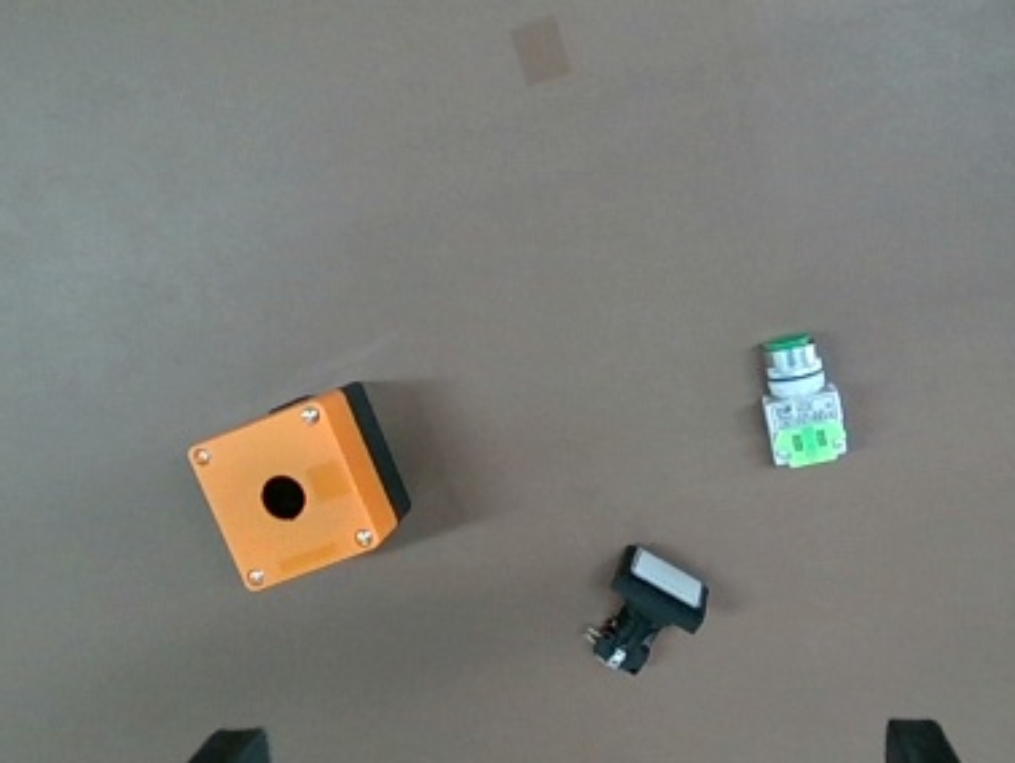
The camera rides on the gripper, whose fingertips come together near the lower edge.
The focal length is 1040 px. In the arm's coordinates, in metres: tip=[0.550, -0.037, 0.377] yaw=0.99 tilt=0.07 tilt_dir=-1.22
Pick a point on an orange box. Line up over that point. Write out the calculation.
Orange box: at (304, 490)
Going straight down, the gripper lands at: (662, 366)
Gap right in the picture ≈ -0.169 m
Gap up in the picture ≈ -0.046 m
Picture right, in the arm's axes = (cos(yaw), sin(yaw)) = (cos(0.99), sin(0.99)) = (0.549, 0.836)
Picture up, in the arm's axes = (-sin(yaw), cos(yaw)) = (-0.836, 0.549)
Move = gap right · picture right + gap up · picture up = -0.169 · (0.549, 0.836) + (-0.046) · (-0.836, 0.549) = (-0.054, -0.167) m
Goal = tip + move = (0.550, -0.037) + (-0.054, -0.167) = (0.496, -0.204) m
Distance to move = √((-0.054)² + (-0.167)²) = 0.176 m
Lined up before the move (within 0.02 m)? 0.176 ≥ 0.02, so no
